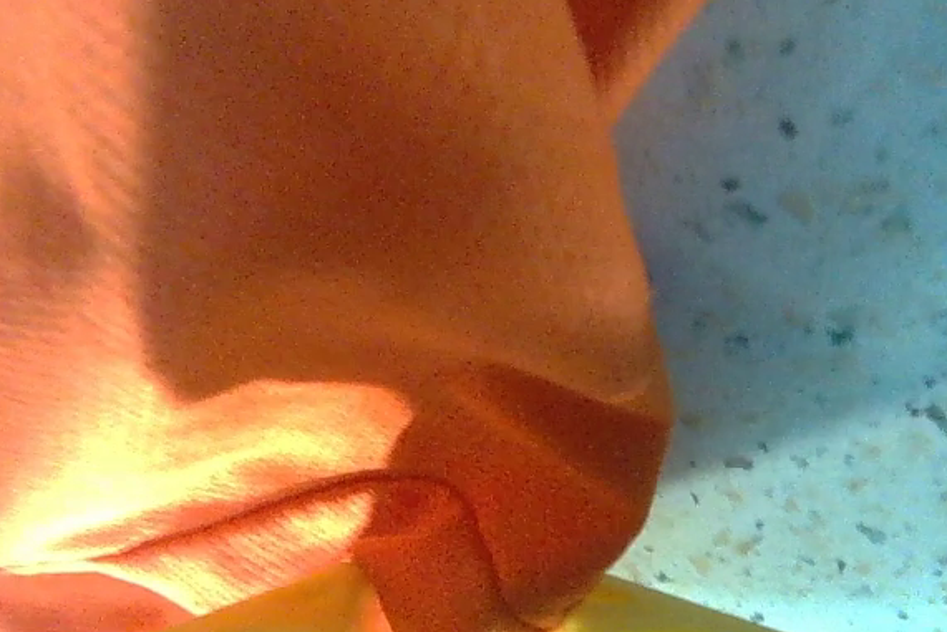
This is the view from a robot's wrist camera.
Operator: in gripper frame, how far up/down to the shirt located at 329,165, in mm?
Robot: up: 59 mm
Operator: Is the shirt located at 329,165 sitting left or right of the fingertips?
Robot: left
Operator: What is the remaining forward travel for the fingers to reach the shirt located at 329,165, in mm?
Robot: about 7 mm
